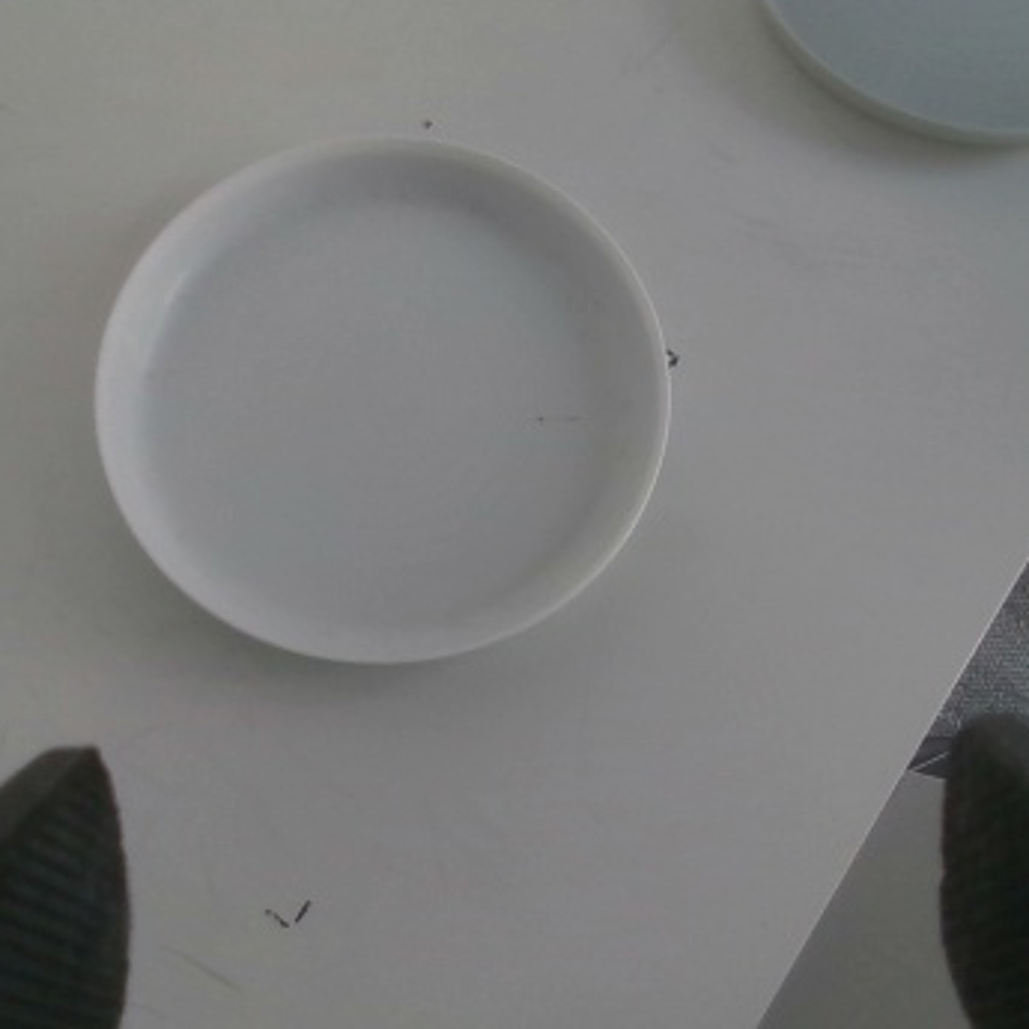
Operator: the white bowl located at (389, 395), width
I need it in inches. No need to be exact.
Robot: 7
